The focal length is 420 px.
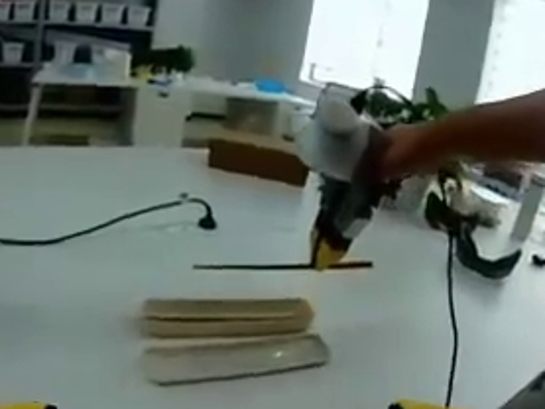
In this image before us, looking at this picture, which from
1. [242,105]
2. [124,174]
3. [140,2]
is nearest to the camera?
[124,174]

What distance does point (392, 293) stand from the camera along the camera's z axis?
28.69 inches

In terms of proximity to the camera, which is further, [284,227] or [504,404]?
[284,227]

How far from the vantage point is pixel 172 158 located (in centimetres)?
124.4

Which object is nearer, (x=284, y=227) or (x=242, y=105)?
(x=284, y=227)

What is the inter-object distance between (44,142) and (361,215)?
3.910 m

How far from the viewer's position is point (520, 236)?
1.235m

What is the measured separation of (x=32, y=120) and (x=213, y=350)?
10.771 ft

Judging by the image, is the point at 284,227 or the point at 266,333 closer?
the point at 266,333

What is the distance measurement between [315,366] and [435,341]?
0.748ft

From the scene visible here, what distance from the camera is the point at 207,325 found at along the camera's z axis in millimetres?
528

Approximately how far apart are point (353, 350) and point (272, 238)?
343mm

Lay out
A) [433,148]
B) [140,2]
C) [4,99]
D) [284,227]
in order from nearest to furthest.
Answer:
[433,148] → [284,227] → [4,99] → [140,2]

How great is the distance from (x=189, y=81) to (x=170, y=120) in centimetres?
65.3

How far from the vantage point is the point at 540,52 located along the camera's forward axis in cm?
225.7

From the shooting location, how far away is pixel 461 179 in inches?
46.90

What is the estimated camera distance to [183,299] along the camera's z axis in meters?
0.549

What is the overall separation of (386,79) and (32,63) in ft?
14.327

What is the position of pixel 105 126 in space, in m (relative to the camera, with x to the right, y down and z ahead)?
(-1.884, -0.897, 4.408)

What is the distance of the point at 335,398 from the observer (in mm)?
457

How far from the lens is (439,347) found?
592 millimetres

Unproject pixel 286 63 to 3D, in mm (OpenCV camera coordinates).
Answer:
(195, -1822, 5197)

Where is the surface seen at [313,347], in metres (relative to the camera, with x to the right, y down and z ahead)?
(0.058, 0.193, 0.541)
